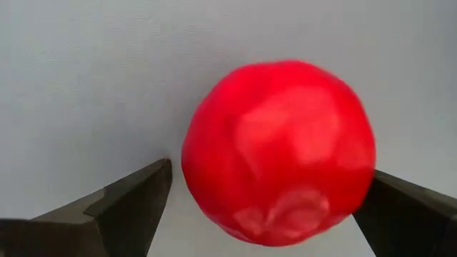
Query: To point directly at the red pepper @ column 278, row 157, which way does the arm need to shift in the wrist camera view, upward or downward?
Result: up
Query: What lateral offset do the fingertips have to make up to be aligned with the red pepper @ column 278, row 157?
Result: 0.003 meters right
